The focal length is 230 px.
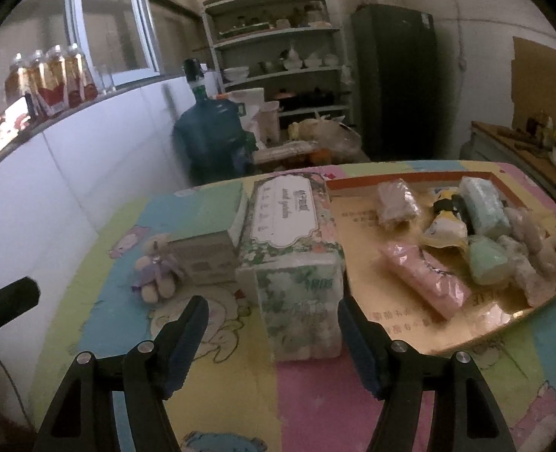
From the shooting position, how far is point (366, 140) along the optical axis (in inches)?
75.69

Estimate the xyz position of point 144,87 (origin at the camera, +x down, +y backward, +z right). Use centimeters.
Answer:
(-48.3, -59.8, -45.1)

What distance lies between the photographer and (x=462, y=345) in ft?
0.359

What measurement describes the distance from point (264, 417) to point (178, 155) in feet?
3.025

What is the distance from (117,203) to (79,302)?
0.305 m

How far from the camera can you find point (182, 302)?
22.0cm

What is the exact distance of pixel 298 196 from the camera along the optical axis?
0.221 meters

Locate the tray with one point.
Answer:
(468,332)

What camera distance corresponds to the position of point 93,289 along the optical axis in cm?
25.8

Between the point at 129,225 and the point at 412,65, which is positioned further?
the point at 412,65

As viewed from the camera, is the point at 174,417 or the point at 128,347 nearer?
the point at 174,417

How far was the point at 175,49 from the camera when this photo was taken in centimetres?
118.6

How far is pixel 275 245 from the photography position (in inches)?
6.97

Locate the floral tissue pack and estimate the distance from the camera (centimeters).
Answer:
(295, 259), 15.2 centimeters

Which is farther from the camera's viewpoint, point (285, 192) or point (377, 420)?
point (285, 192)

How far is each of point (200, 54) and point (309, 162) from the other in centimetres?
140.2

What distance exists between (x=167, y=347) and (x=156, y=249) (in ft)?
0.658

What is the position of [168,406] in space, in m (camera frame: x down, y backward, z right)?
(0.149, -0.134, -0.091)

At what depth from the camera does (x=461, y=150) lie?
3.802ft
